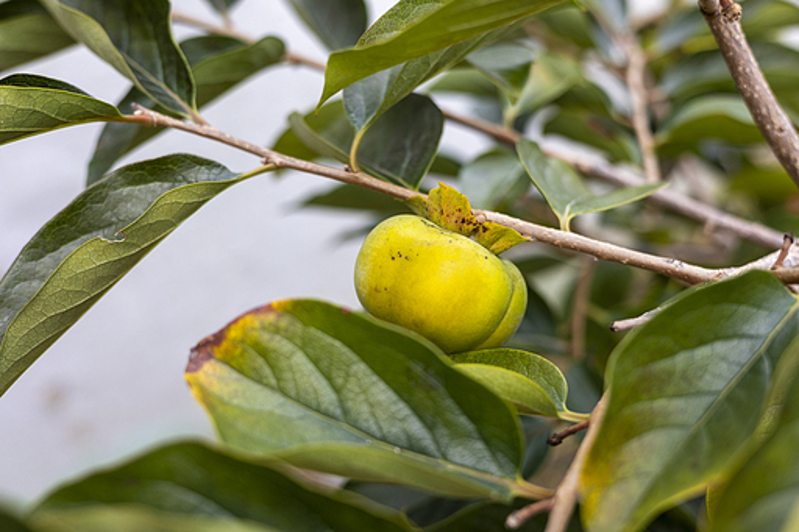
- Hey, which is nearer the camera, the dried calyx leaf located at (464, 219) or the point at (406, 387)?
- The point at (406, 387).
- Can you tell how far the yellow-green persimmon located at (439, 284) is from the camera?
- 22.3 cm.
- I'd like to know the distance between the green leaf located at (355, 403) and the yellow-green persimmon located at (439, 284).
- 4.6 cm.
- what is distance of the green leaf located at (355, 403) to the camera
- 20.0 cm.
